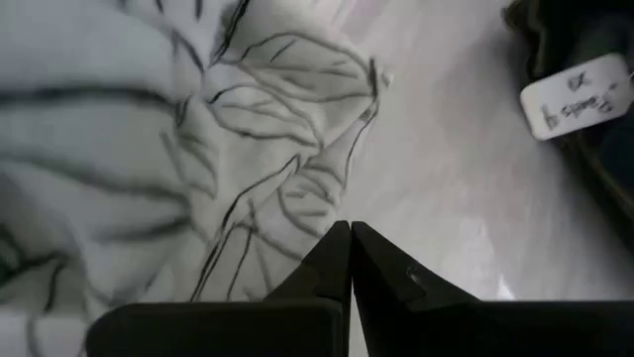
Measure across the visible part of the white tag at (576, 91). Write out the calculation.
True span ≈ 3.5 cm
Edge pixels: (568, 69), (590, 125)
Apparent span = √((590 − 568)² + (125 − 69)²) = 60 px
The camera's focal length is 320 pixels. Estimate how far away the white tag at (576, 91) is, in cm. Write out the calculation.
Distance = focal length × true span ÷ apparent span = 320 × 3.5 ÷ 60 = 18.7 cm
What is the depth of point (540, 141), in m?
0.205
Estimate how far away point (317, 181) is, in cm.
13.8
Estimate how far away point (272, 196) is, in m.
0.131
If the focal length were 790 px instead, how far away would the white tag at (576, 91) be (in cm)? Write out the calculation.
Distance = focal length × true span ÷ apparent span = 790 × 3.5 ÷ 60 = 46.1 cm
